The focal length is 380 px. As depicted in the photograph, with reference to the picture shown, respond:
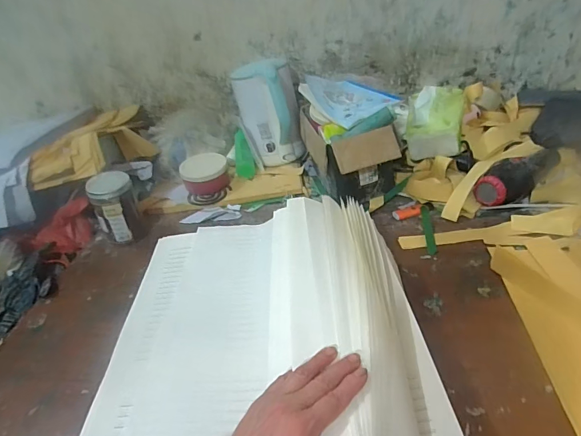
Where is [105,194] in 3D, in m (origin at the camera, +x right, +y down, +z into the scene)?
(-0.371, -0.048, 0.764)

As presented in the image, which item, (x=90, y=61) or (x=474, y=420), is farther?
(x=90, y=61)

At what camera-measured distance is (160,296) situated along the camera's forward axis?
0.534m

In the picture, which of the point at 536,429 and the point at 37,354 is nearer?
the point at 536,429

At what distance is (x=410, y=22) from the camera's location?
0.948m

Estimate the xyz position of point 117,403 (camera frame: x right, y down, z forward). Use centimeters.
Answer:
(-18.0, 19.3, 39.7)

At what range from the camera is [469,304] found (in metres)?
0.578

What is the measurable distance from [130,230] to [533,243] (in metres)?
0.784

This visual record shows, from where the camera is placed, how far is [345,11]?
3.083 ft

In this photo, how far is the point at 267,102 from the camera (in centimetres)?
91.7

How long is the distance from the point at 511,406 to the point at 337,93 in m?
0.687

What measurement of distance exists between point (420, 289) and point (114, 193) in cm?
60.7

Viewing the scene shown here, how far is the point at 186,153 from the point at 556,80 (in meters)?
0.982

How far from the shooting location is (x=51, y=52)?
1101mm

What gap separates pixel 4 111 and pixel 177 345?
1177mm

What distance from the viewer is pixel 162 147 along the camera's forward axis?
1.032 meters

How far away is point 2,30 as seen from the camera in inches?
42.73

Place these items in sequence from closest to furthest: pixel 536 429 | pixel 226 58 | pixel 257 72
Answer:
pixel 536 429 < pixel 257 72 < pixel 226 58

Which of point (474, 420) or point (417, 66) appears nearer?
point (474, 420)

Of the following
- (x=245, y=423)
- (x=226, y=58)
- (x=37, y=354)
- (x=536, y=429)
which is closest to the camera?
(x=245, y=423)

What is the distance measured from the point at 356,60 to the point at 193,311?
2.605 feet

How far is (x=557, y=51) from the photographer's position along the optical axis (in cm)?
95.0

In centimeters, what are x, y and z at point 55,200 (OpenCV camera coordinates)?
(-53.3, -4.0, 86.5)
